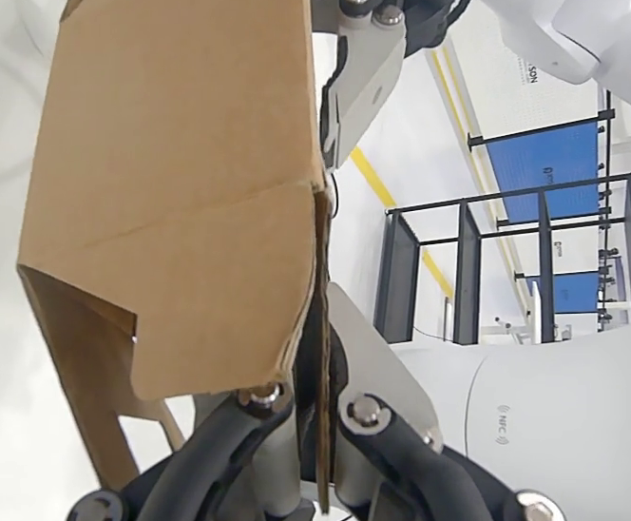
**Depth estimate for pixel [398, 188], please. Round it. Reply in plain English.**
The depth of pixel [398, 188] is 2.5 m.

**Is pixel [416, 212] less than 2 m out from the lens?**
No.

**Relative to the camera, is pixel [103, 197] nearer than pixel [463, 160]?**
Yes.

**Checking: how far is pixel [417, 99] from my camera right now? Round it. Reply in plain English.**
Pixel [417, 99] sits 2.9 m from the camera.

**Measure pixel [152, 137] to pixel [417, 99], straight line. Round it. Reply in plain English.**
The real-world distance between pixel [152, 137] and pixel [417, 99] is approximately 3.1 m.

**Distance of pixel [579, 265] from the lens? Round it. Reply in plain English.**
Pixel [579, 265] appears at a camera distance of 4.1 m.

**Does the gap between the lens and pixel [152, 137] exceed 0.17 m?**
No.

